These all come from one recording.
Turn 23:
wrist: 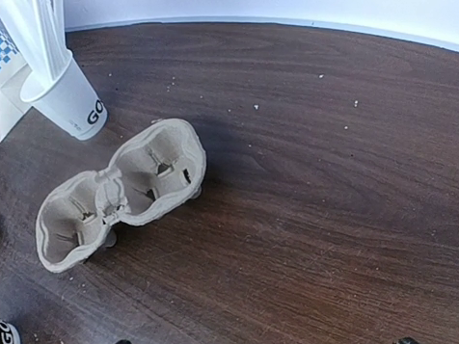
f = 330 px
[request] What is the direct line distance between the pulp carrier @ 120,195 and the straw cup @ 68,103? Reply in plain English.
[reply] About 16.2cm, straight-line.
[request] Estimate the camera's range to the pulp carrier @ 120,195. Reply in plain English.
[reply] That's 31.4cm.
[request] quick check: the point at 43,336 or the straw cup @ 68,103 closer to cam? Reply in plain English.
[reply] The point at 43,336 is nearer.
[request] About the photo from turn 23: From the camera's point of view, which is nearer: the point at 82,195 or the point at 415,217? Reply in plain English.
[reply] Pretty sure it's the point at 415,217.
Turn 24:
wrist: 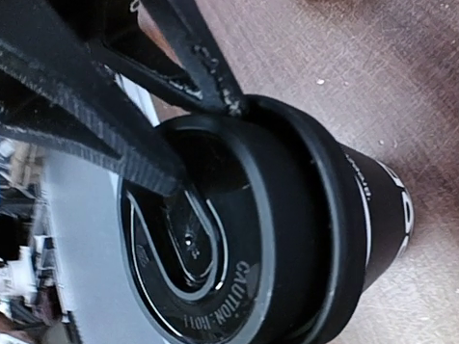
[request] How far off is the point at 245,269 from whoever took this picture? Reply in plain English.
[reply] Maybe 7.4cm.
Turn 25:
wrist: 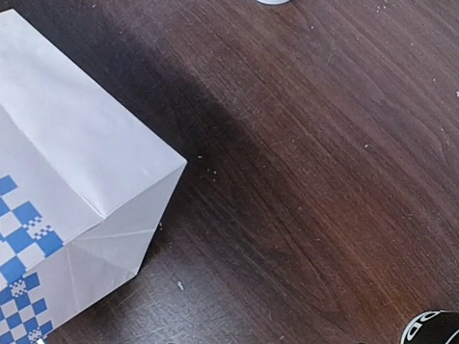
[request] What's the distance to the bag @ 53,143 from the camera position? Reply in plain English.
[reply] 18.8cm or so.
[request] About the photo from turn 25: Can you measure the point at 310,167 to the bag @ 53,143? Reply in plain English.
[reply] About 22.0cm.
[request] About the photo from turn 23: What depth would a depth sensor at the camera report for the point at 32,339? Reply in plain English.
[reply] The camera is 31.0cm from the point at 32,339.
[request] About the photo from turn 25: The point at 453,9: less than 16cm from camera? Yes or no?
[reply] No
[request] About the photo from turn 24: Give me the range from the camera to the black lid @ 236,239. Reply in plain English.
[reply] The camera is 7.6cm from the black lid @ 236,239.
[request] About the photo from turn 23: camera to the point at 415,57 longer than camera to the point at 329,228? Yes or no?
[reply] Yes
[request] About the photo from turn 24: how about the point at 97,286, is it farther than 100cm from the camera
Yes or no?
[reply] No
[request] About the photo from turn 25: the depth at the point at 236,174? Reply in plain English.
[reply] About 31.0cm from the camera.
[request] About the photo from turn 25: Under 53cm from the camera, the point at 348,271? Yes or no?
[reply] Yes
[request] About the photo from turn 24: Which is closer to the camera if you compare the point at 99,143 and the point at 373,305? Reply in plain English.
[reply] The point at 99,143 is closer to the camera.
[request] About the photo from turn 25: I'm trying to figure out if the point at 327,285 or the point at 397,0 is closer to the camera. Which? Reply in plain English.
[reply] Should be the point at 327,285.
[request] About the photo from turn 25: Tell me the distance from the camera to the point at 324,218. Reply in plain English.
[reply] Somewhere near 28.9cm.
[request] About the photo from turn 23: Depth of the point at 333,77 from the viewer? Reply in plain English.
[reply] The camera is 36.3cm from the point at 333,77.
